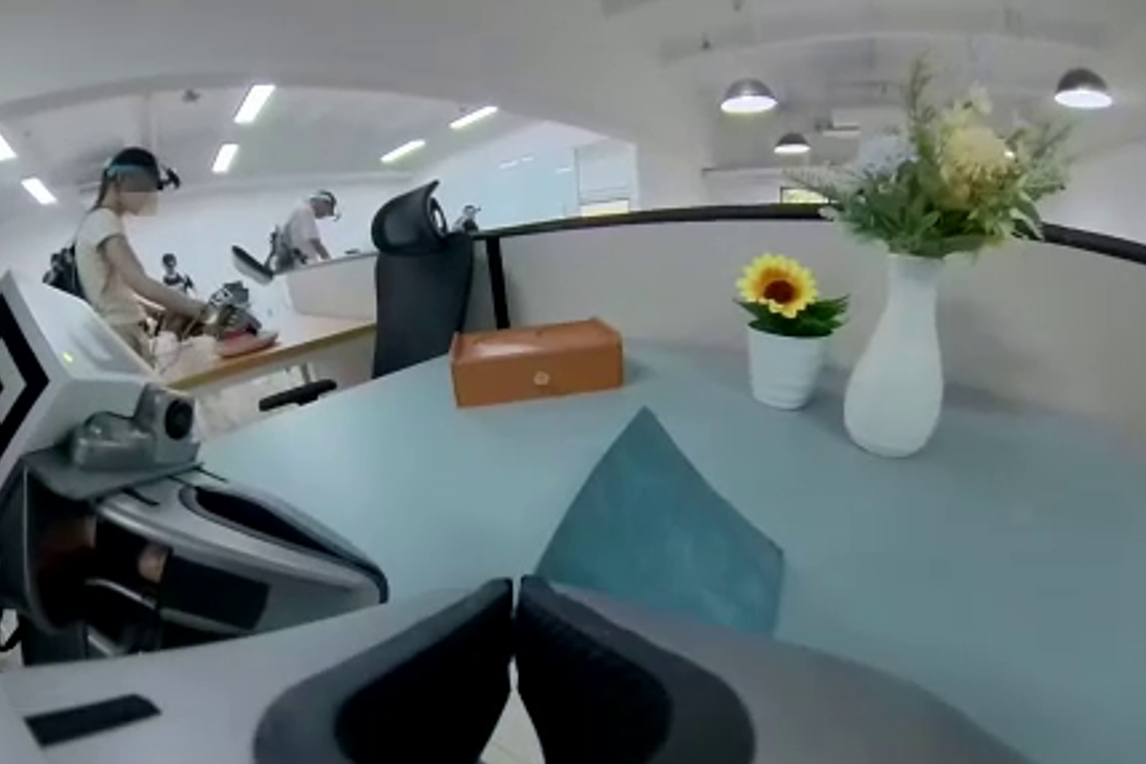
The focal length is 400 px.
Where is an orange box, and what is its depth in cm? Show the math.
Position in the image: (567, 356)
Endpoints: (451, 372), (621, 351)
Size in the image = √((621 − 451)² + (372 − 351)²) = 171 px
Physical size ≈ 23.8 cm
Depth = focal length × physical size / size in the image = 400 × 23.8 / 171 = 55.7 cm
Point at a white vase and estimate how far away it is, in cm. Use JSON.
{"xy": [781, 361], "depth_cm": 43.6}
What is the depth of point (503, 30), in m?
2.629
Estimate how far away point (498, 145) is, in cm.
508.0
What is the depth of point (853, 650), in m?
0.168
